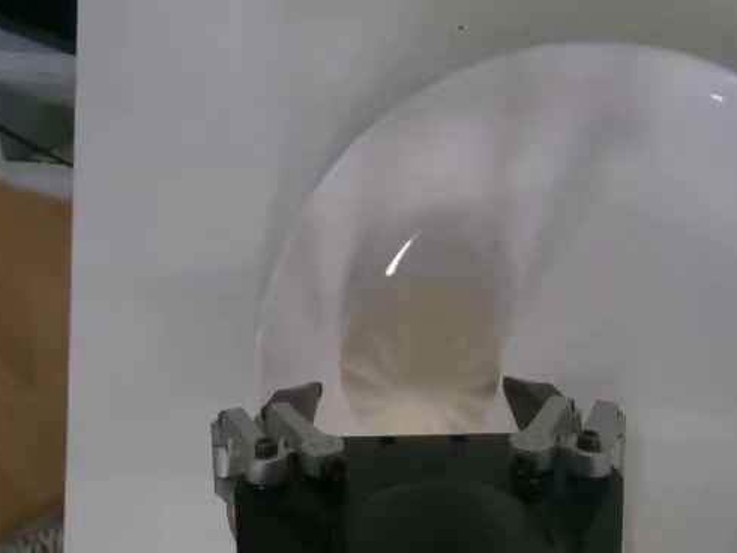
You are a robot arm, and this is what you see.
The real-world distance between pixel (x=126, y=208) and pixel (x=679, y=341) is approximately 0.305 m.
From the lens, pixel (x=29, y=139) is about 0.866 m away.
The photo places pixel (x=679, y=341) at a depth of 0.251 m.
